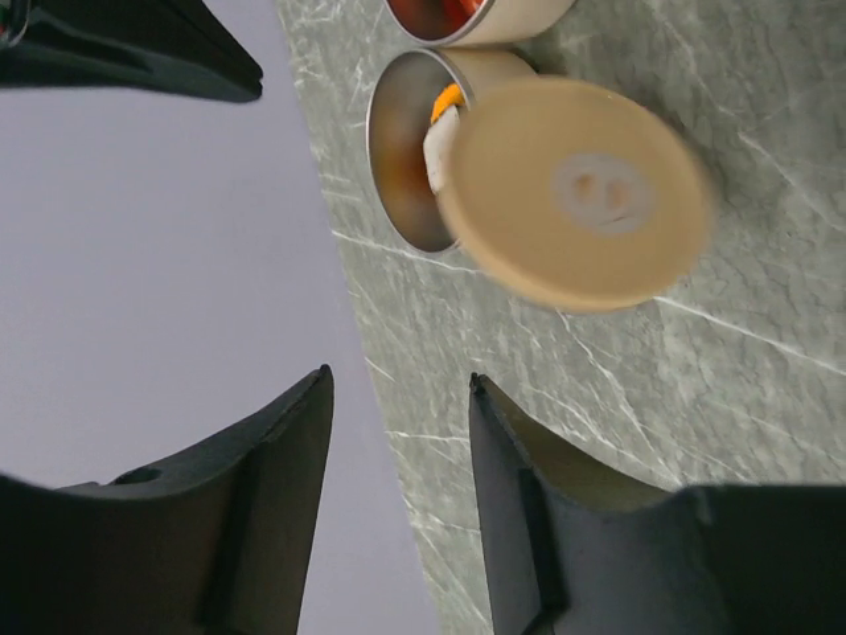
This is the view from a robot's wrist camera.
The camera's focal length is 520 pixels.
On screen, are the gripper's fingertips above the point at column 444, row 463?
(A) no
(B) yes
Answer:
(B)
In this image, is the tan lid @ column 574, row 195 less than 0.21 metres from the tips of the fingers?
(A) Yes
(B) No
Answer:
(A)
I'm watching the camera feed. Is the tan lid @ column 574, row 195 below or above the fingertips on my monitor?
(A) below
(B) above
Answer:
(B)
